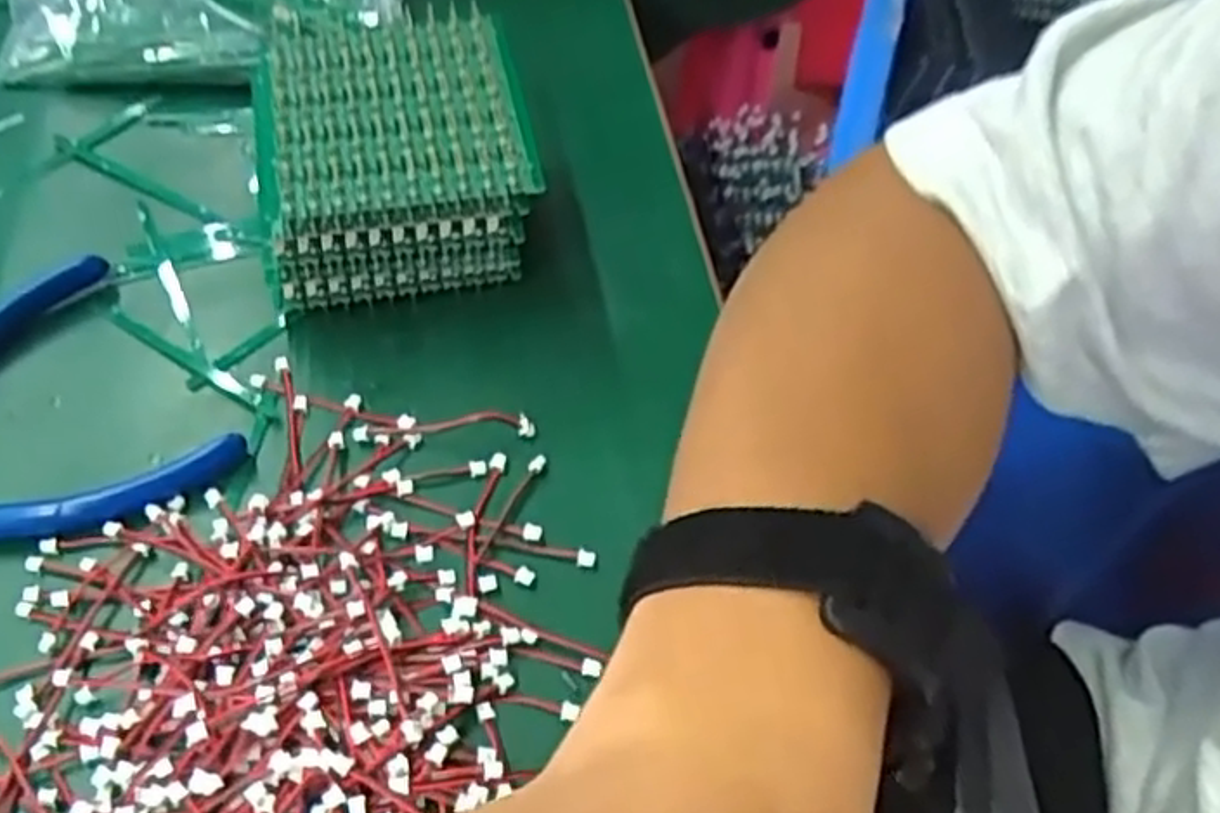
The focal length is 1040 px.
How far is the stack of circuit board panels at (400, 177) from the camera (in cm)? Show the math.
Edges: (406, 15), (406, 298)
Physical span ≈ 9.7 cm
Apparent span = 298 − 15 = 283 px
Depth = focal length × physical span ÷ apparent span = 1040 × 9.7 ÷ 283 = 35.6 cm
